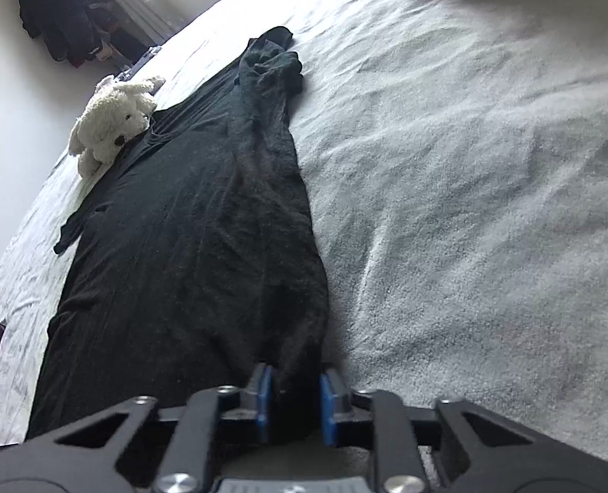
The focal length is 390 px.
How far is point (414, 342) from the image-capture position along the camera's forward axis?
0.458 feet

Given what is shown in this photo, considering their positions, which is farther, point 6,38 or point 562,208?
point 6,38

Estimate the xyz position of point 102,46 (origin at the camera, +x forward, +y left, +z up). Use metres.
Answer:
(2.133, 1.351, 1.405)

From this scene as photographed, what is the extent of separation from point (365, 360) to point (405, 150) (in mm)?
114

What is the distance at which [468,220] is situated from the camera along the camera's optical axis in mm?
153

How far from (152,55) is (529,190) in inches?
66.98

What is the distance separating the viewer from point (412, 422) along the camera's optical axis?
81 millimetres

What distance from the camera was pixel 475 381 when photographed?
0.117 m

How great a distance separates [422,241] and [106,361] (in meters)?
0.215

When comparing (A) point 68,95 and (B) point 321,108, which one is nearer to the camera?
(B) point 321,108

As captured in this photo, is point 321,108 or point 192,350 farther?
point 321,108

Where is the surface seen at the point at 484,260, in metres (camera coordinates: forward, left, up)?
(0.139, -0.070, -0.004)

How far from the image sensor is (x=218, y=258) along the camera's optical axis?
0.233 metres

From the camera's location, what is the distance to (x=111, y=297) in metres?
0.303

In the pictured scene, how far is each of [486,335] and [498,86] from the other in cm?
14.9

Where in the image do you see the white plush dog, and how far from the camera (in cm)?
(112,125), 58.9 cm

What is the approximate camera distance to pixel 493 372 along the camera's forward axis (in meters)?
0.115

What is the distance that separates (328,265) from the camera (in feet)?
0.606
